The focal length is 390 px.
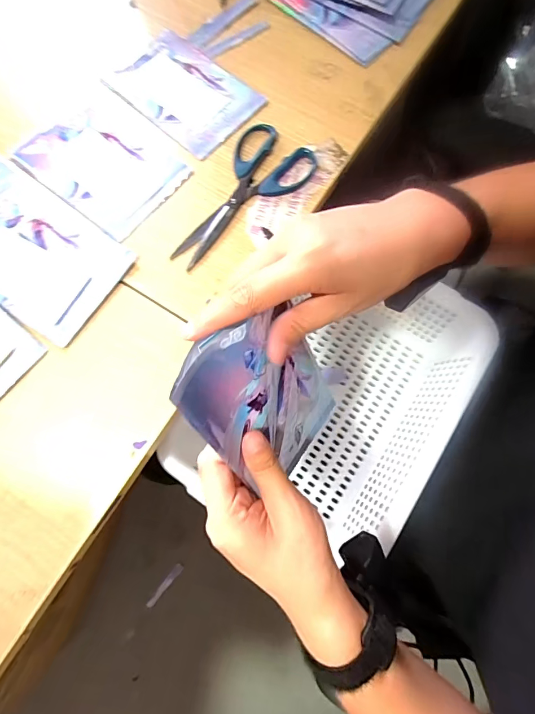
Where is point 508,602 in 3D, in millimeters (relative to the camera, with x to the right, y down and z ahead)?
(159, 161, 264)

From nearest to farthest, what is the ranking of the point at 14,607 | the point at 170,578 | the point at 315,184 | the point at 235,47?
the point at 14,607 < the point at 315,184 < the point at 235,47 < the point at 170,578

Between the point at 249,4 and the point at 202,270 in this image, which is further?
the point at 249,4

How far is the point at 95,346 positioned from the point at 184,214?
0.174 m

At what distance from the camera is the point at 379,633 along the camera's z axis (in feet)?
0.968

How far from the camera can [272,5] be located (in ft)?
1.654

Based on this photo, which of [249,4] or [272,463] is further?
[249,4]

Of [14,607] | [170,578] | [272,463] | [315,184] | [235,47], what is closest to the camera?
[272,463]

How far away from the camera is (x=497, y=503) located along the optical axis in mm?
310

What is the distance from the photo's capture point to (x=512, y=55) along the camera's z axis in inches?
26.18

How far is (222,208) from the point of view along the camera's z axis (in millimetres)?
427

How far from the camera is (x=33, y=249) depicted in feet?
1.369

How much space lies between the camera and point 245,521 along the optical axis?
10.56 inches

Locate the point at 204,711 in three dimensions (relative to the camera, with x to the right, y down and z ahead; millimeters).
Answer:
(-148, 838, 987)

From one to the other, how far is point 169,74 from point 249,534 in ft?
1.701

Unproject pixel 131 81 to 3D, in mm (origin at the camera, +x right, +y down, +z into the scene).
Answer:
(-168, -341, 472)

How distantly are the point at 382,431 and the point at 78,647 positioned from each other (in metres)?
0.961

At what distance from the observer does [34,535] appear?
0.367 meters

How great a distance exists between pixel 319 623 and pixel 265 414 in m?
0.146

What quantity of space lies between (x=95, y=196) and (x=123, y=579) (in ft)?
3.282

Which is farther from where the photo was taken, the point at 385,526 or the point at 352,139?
the point at 352,139

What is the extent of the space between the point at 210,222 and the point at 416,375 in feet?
1.096

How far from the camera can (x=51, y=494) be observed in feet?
1.234
